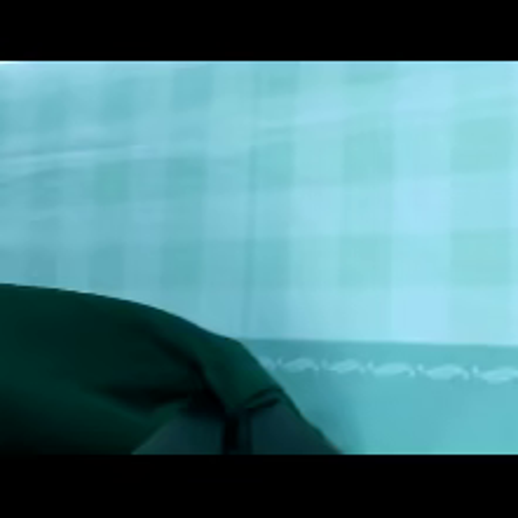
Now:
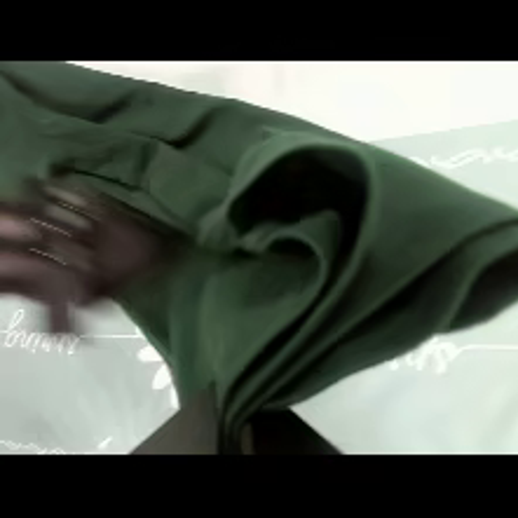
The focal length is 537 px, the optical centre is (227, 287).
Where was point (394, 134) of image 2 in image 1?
[338, 337]
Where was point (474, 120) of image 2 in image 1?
[402, 336]
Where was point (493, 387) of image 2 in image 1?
out of view
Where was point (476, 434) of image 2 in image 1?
out of view
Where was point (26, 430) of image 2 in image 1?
out of view
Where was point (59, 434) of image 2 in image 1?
out of view
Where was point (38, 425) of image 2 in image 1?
out of view
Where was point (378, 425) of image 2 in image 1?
out of view
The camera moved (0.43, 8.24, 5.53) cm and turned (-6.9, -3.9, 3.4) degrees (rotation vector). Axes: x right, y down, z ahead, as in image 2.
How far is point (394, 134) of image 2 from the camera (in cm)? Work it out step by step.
In image 1: (338, 337)
Lens distortion: small
Without the rotation = (338, 337) rotated by (6.9, 3.9, -3.4) degrees = (377, 265)
Shift in y = 265 - 134 = 131 px
Pixels from centre = 265 - 287 = -22 px
Depth = (focal length * move down - pixels from centre * move ahead) / shift = (537 * 8.24 - (-22) * 5.53) / 131 = (4424.88 - (-121.66)) / 131 = 4546.54 / 131 = 34.7 cm
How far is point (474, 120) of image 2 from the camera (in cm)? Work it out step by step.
In image 1: (402, 336)
Lens distortion: small
Without the rotation = (402, 336) rotated by (6.9, 3.9, -3.4) degrees = (444, 260)
Shift in y = 260 - 120 = 140 px
Pixels from centre = 260 - 287 = -27 px
Depth = (focal length * move down - pixels from centre * move ahead) / shift = (537 * 8.24 - (-27) * 5.53) / 140 = (4424.88 - (-149.31)) / 140 = 4574.19 / 140 = 32.7 cm
